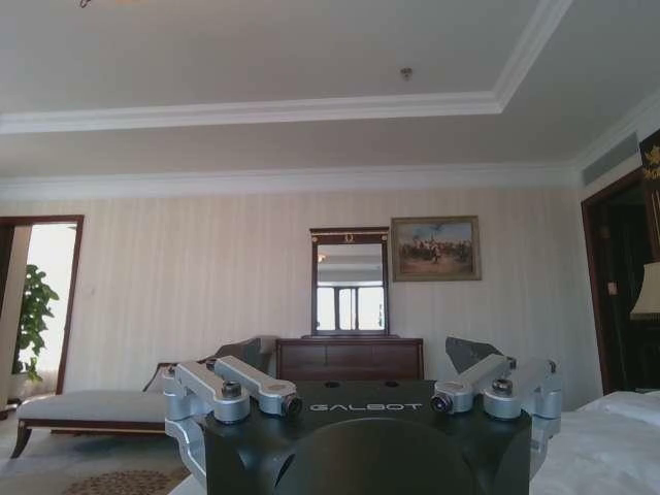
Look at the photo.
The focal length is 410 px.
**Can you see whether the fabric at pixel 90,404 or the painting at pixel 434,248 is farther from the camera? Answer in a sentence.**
Of the fabric at pixel 90,404 and the painting at pixel 434,248, the one farther from the camera is the painting.

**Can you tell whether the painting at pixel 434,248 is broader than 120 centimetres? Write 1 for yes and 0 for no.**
0

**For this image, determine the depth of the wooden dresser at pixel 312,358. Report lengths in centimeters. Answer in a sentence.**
The wooden dresser at pixel 312,358 sits 324 centimetres from the camera.

